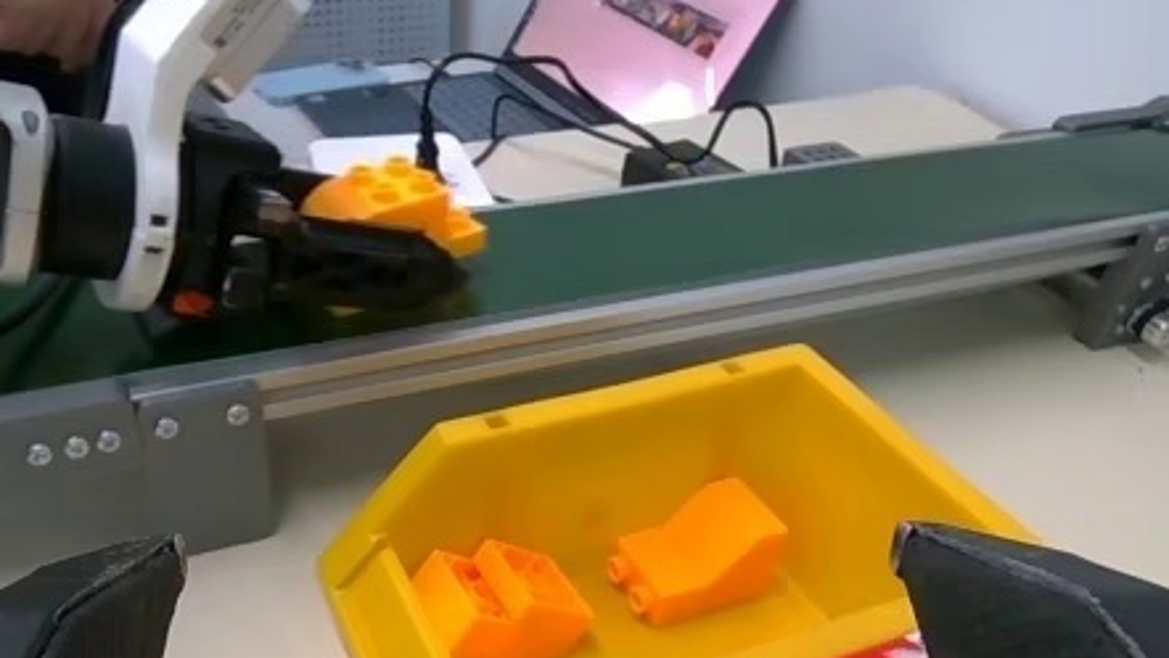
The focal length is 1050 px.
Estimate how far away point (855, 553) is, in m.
0.334
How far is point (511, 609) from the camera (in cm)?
31.2
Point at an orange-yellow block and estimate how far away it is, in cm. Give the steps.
Pixel: (710, 561)
Opposite edges: (631, 602), (774, 516)
Apparent size = sqrt((774 - 631)^2 + (602 - 516)^2) = 167 px
True size: about 5.5 cm
Depth = focal length * true size / apparent size = 1050 * 5.5 / 167 = 34.6 cm
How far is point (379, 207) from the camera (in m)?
0.353
